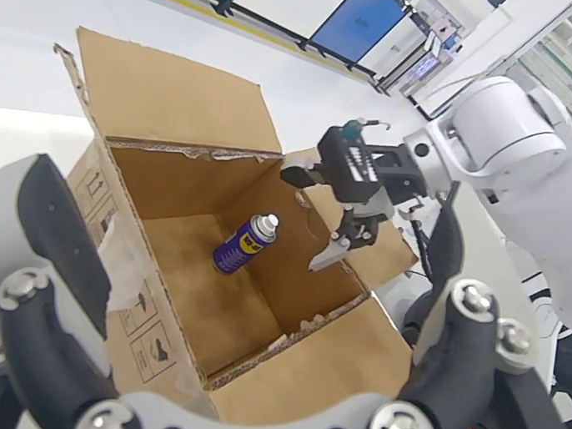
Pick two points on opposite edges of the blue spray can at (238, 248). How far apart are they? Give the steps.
Real span ~ 11.6 cm
Endpoints: (216, 267), (277, 217)
Span in the image = sqrt((277 - 216)**2 + (267 - 217)**2) = 79 px
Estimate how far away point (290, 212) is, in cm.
56.1
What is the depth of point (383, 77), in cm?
599.5
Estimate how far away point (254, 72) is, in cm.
299.0
